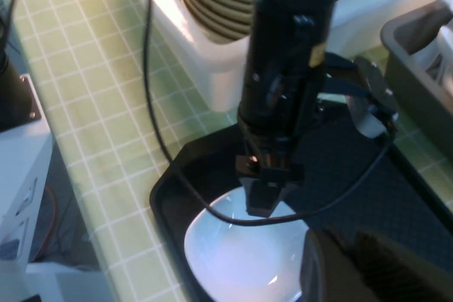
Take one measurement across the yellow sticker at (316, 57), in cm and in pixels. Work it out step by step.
Real size ≈ 1.6 cm
Edge pixels: (315, 66), (319, 43)
Size in the image = √((319 - 315)² + (66 - 43)²) = 23 px
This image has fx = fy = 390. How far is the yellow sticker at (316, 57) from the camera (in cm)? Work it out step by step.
Distance from the camera = focal length · real size / size in the image = 390 · 1.6 / 23 = 27.1 cm
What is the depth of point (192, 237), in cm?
42.1
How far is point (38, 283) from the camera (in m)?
0.670
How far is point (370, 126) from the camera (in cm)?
31.4
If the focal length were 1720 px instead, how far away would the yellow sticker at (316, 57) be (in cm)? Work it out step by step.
Distance from the camera = focal length · real size / size in the image = 1720 · 1.6 / 23 = 119.7 cm
